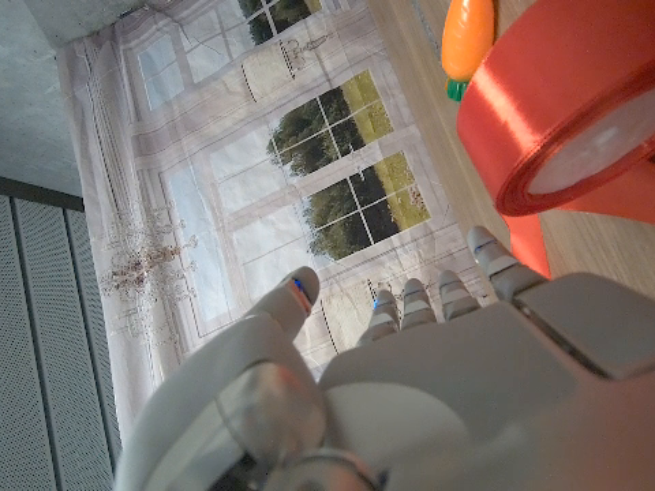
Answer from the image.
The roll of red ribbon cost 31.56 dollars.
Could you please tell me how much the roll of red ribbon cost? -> The roll of red ribbon cost 31.56 dollars.
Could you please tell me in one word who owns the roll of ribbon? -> Unknown
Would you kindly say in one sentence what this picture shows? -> The picture shows a robotic hand near a roll of red ribbon and an orange carrot-shaped object, with a printed backdrop of windows behind them.
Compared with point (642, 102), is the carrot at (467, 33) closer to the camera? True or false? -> false
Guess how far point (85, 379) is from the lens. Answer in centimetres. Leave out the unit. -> 130.0
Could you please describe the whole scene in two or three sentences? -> A pale robotic hand reaches in from the bottom of the view, with a large roll of shiny red ribbon and an orange carrot-shaped object at the upper right. Behind the hand is a wrinkled printed backdrop showing tall windows with trees and grass outside, next to a wood-look surface. A grey panel with dark lines is visible on the left.
